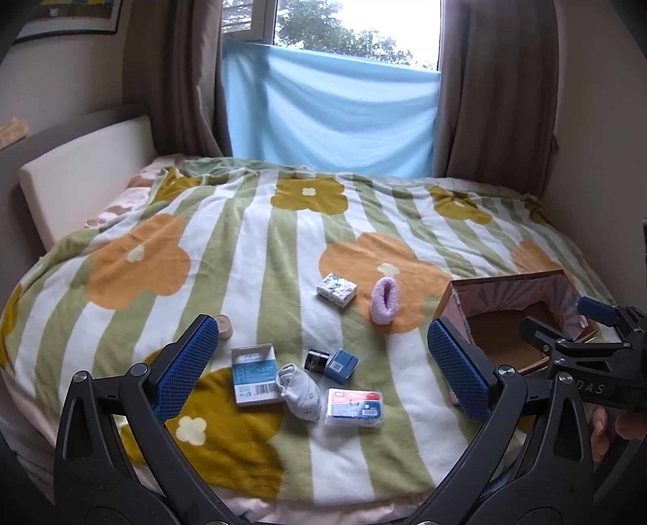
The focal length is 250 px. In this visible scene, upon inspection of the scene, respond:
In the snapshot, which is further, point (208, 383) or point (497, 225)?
point (497, 225)

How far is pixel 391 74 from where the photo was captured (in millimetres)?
970

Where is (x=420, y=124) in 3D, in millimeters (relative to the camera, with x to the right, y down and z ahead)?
(498, -630, 1101)

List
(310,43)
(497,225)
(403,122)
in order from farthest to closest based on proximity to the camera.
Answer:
1. (403,122)
2. (310,43)
3. (497,225)

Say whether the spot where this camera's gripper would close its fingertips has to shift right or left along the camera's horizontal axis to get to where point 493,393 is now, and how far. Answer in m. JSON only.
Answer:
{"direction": "right", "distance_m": 0.057}

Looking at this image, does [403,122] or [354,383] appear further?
[403,122]

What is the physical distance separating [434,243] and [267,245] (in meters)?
0.447

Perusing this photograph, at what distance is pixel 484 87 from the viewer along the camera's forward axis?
0.792 m

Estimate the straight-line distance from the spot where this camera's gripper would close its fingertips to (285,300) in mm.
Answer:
314

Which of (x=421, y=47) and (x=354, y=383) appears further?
(x=421, y=47)

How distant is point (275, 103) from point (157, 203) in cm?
78.9

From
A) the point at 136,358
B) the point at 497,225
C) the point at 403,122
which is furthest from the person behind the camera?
the point at 403,122

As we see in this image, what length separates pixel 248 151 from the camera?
117.6 cm

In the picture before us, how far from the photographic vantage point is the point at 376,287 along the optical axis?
0.408 metres

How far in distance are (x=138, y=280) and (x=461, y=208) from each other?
0.983 metres

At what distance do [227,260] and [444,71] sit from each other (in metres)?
1.168

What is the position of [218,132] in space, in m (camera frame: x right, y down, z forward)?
(-0.506, -0.549, 1.028)

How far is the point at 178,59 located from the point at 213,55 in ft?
0.551

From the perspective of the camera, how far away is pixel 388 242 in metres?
0.595

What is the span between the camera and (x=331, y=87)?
3.342 ft

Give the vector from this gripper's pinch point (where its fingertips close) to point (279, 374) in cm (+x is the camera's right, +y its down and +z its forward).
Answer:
(-6.0, 13.9, 17.4)

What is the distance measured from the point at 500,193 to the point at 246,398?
4.141ft

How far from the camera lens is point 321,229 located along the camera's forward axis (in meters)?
0.617

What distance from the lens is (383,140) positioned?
1.161 metres

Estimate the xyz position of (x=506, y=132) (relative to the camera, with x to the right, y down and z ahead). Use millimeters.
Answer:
(934, -585, 922)

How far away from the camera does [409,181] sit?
3.365ft

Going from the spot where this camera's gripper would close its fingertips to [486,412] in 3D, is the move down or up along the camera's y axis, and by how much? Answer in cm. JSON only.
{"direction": "down", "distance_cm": 2.0}
